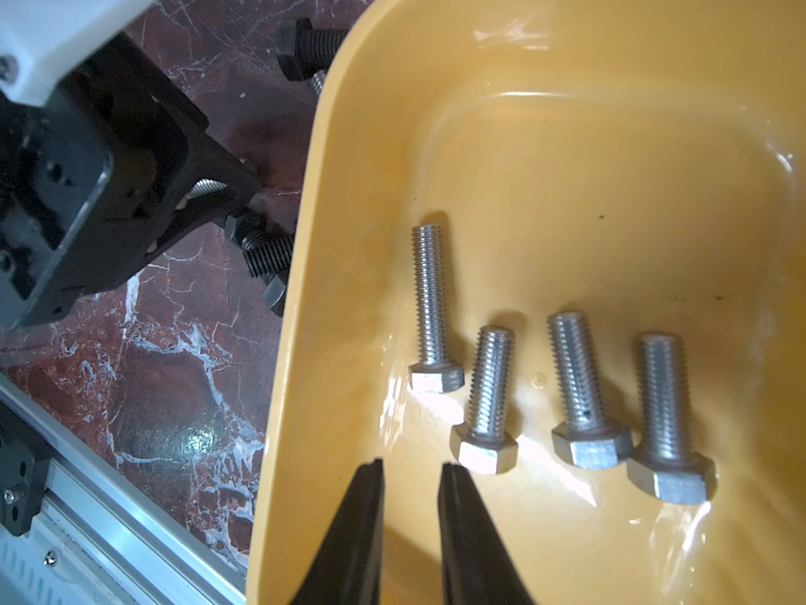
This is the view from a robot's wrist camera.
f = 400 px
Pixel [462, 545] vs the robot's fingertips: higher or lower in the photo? Pixel [462, 545] is lower in the photo.
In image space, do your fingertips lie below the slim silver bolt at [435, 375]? Yes.
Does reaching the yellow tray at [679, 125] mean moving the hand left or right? For the yellow tray at [679, 125], it's right.
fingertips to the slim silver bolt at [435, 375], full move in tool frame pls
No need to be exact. Shift 1 centimeter right, 2 centimeters down and 6 centimeters forward.
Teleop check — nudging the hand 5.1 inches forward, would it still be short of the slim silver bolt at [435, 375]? No
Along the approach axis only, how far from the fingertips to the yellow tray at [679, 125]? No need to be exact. The yellow tray at [679, 125] is 8 centimeters ahead.
